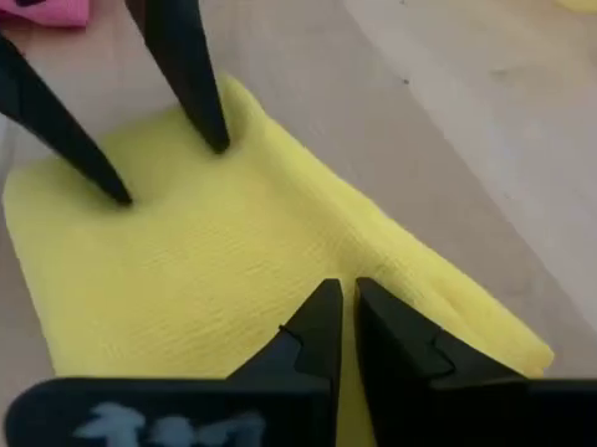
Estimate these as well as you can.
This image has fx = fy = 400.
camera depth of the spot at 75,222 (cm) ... 14.5
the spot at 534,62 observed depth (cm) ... 21.4
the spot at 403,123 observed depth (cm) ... 18.7
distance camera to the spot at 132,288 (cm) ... 12.7
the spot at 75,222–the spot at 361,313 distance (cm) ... 11.0
